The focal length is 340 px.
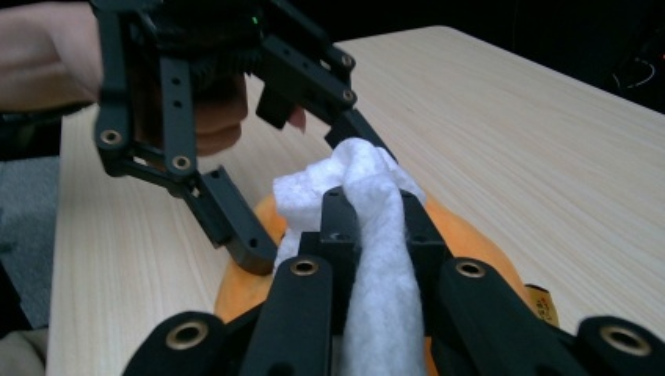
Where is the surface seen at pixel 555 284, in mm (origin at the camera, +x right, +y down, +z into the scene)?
(146, 63, 221)

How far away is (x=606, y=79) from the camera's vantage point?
1383mm

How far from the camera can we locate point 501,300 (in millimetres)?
59

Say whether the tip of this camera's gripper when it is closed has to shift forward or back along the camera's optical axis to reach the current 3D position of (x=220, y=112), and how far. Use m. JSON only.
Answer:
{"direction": "forward", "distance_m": 0.066}

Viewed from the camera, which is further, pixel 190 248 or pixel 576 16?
pixel 576 16

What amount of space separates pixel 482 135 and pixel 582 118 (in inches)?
5.28

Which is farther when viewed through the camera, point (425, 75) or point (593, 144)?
point (425, 75)

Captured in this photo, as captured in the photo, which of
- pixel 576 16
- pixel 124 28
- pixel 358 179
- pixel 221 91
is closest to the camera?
pixel 358 179

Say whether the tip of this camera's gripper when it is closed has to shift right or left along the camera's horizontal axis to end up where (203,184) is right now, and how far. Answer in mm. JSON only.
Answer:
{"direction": "left", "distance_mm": 54}

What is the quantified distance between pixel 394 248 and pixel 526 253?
206 millimetres

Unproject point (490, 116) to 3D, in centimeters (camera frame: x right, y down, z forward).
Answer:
(17.7, -8.0, 38.1)

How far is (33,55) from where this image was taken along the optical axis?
192 millimetres

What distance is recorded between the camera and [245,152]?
326 millimetres

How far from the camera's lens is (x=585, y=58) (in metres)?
1.372

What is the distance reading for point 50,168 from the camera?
134.2 cm

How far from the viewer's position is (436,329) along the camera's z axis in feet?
0.229

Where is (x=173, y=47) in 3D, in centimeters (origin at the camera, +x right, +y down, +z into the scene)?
(-6.3, -5.6, 13.5)

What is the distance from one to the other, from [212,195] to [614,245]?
0.281 metres

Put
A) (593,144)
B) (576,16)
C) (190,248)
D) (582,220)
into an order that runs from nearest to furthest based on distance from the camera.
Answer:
1. (190,248)
2. (582,220)
3. (593,144)
4. (576,16)

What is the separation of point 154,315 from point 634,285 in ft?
0.999

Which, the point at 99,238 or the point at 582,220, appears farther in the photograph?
the point at 582,220

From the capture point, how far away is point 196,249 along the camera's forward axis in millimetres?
238

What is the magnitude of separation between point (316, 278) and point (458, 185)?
253 millimetres

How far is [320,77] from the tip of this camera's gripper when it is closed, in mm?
78

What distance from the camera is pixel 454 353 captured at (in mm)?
61

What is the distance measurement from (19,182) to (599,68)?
231.1 cm

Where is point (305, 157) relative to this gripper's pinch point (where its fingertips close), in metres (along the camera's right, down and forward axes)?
(-0.034, -0.035, 0.210)
